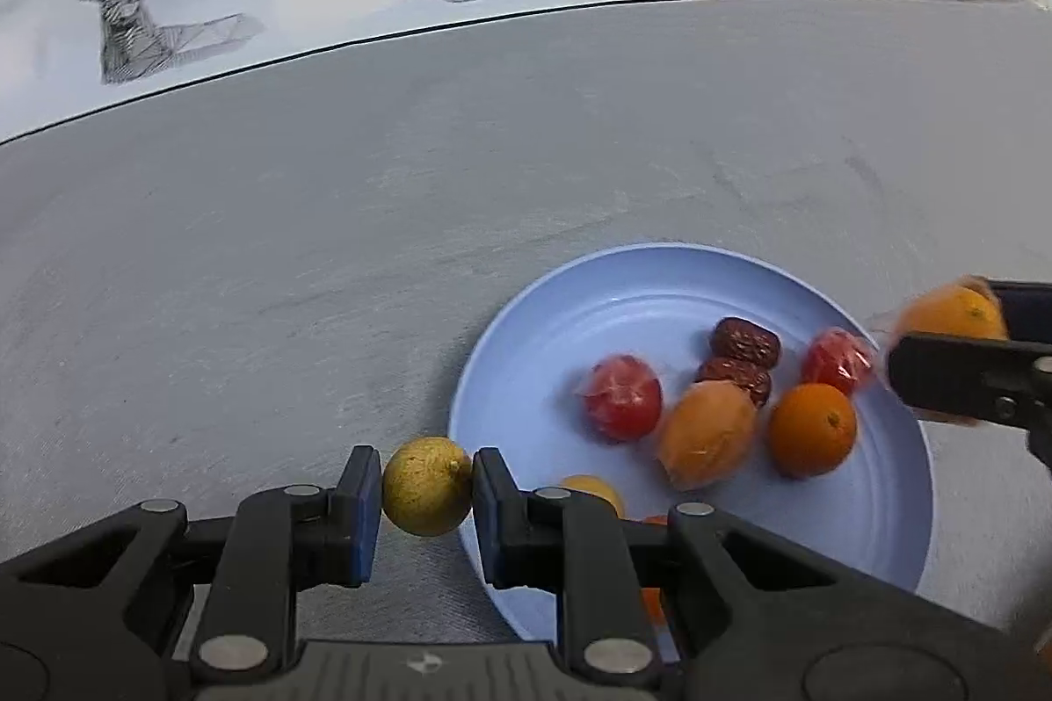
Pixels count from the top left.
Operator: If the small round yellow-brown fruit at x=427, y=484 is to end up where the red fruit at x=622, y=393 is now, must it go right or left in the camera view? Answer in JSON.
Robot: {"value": "right"}
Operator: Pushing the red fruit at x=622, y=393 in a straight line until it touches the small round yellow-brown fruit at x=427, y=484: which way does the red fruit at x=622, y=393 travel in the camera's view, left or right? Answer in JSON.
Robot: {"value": "left"}
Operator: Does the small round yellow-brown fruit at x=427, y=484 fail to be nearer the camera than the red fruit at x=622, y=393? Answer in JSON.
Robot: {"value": "no"}
